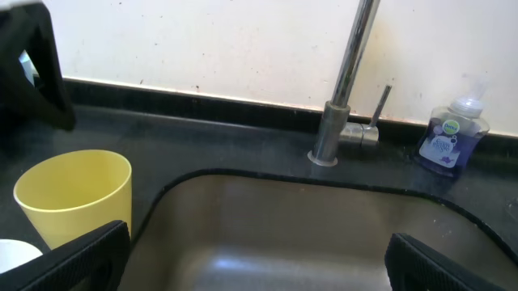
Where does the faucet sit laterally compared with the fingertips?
right: 10.6 cm
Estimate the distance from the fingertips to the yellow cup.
20.9 cm
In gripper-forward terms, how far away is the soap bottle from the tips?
29.9 cm
